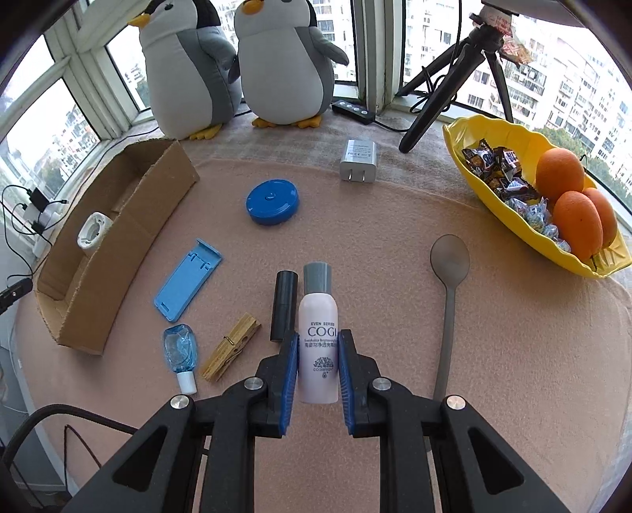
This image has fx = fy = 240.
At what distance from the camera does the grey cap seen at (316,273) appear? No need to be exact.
About 14 cm

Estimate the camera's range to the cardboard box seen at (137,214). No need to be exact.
About 19 cm

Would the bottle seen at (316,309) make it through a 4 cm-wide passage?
Yes

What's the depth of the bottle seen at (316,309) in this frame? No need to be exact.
About 12 cm

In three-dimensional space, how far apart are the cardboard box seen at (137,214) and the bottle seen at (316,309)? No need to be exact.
About 21 cm

